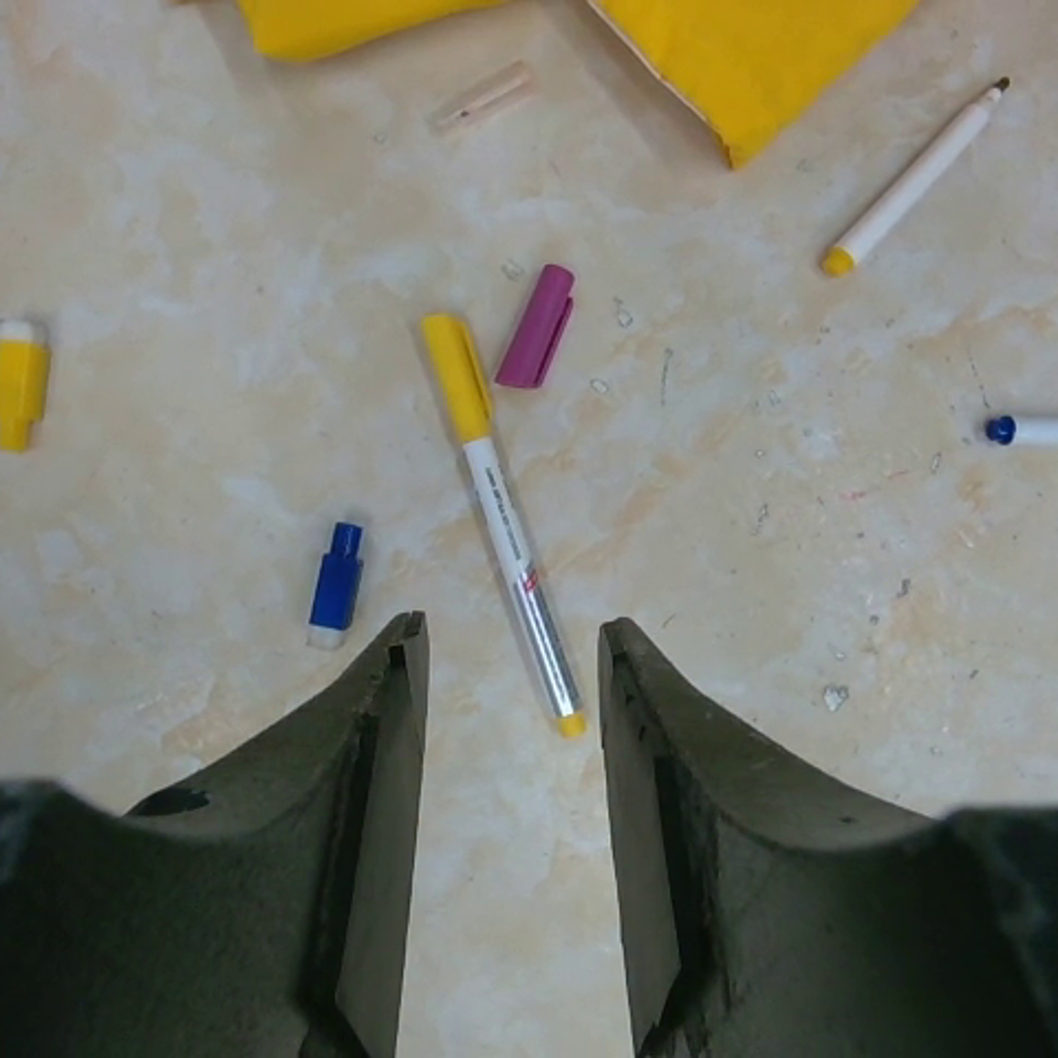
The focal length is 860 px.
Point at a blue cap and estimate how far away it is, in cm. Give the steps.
Position in the image: (340, 571)
Endpoints: (328, 628), (350, 524)
Apparent size = sqrt((350 - 328)**2 + (628 - 524)**2) = 106 px
Physical size ~ 3.3 cm
Distance from the camera = focal length * physical size / apparent size = 860 * 3.3 / 106 = 26.8 cm
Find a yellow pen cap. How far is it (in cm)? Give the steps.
Position in the image: (448, 336)
Endpoints: (441, 316), (481, 438)
Apparent size = sqrt((481 - 441)**2 + (438 - 316)**2) = 128 px
Physical size ~ 4.0 cm
Distance from the camera = focal length * physical size / apparent size = 860 * 4.0 / 128 = 26.9 cm
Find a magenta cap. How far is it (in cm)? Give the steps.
Position in the image: (547, 314)
Endpoints: (516, 386), (566, 271)
Apparent size = sqrt((566 - 516)**2 + (386 - 271)**2) = 125 px
Physical size ~ 4.0 cm
Distance from the camera = focal length * physical size / apparent size = 860 * 4.0 / 125 = 27.5 cm
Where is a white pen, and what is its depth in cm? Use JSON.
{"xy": [913, 181], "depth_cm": 27.8}
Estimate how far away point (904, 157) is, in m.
0.28
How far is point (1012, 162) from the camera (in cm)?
28.6
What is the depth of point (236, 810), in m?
0.07
